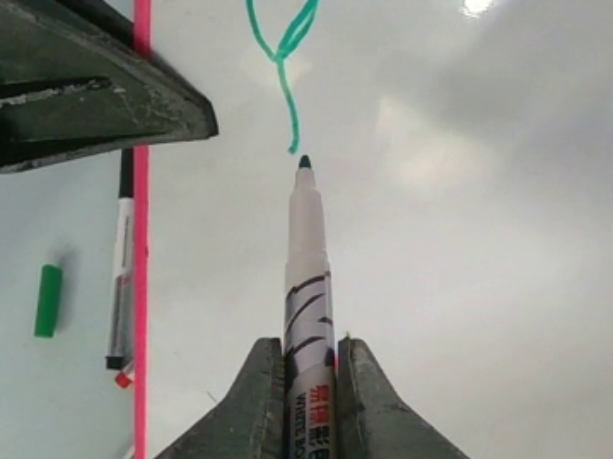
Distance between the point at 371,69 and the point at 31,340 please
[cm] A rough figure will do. Approximately 30 centimetres
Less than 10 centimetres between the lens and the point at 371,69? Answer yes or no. No
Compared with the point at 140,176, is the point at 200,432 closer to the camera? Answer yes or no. Yes
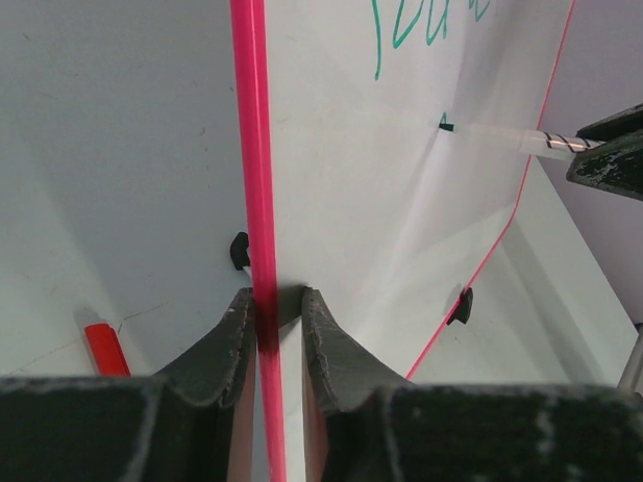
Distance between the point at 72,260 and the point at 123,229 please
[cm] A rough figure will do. Approximately 4 centimetres
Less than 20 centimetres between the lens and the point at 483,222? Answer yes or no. No
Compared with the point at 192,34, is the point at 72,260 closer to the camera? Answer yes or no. Yes
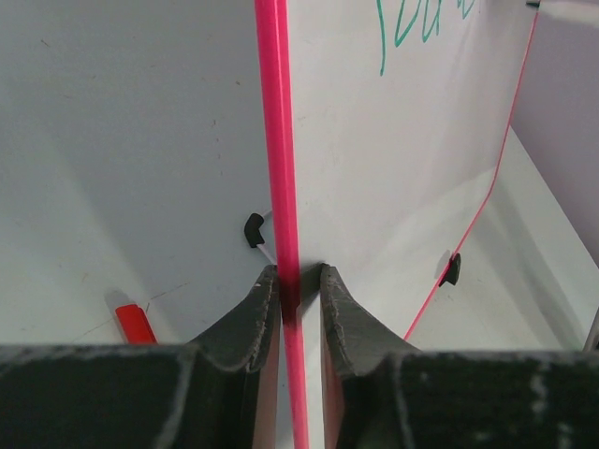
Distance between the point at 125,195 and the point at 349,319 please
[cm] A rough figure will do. Approximately 21 centimetres
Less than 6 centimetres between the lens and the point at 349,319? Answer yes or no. No
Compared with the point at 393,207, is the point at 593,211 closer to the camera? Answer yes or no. No
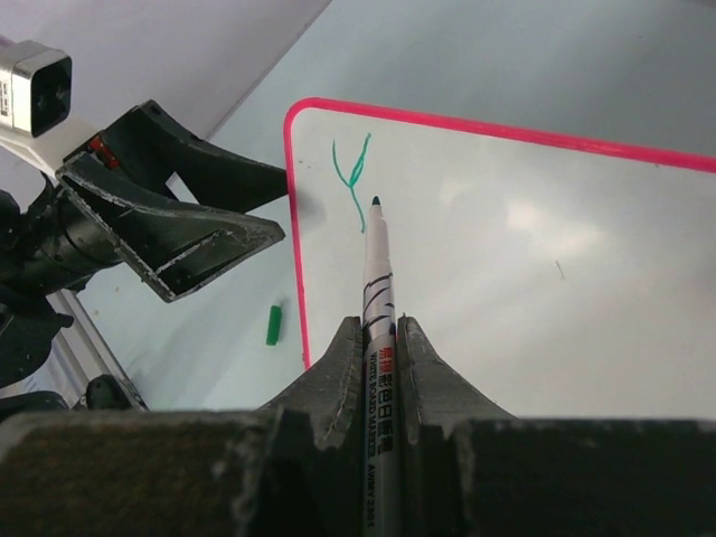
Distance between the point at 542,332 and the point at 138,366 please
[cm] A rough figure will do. Approximately 49 centimetres
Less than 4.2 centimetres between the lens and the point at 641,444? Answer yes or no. Yes
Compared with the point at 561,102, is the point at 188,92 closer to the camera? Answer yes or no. No
